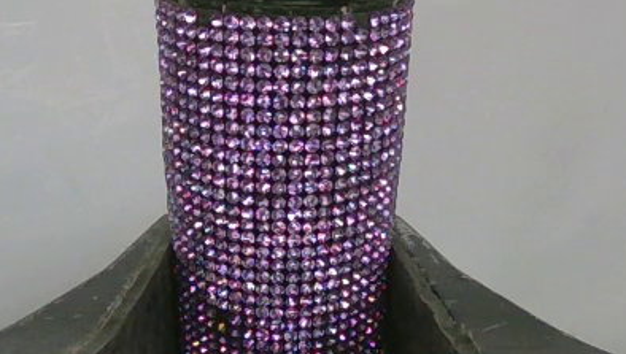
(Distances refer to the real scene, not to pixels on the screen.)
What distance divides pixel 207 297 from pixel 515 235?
0.662m

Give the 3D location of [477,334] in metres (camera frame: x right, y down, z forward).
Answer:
(0.020, 0.019, 0.084)

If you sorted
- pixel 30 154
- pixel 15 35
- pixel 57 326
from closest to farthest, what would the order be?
pixel 57 326 → pixel 15 35 → pixel 30 154

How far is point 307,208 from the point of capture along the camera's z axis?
0.329 feet

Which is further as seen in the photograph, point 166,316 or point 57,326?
point 166,316

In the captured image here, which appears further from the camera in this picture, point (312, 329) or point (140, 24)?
point (140, 24)

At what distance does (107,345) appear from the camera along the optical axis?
0.259 ft

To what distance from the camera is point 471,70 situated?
699 mm

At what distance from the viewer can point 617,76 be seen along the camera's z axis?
60.2cm

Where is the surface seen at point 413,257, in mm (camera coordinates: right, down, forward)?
(16, 13, 114)

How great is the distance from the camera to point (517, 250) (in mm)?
734

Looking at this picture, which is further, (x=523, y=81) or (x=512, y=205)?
(x=512, y=205)

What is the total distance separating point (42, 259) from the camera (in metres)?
0.747

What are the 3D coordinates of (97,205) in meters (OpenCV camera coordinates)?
(-0.248, 0.032, 0.776)

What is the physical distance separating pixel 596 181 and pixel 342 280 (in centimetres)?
60.0

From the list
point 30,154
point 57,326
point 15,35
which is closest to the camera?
point 57,326

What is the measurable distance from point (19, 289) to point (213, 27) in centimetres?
73.3

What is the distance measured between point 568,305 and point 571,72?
0.245 m

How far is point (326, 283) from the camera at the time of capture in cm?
10.6

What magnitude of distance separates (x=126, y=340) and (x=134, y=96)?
70.1 centimetres

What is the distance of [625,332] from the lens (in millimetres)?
682

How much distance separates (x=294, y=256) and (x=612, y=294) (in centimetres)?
65.1

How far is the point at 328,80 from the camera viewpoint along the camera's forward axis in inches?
3.70
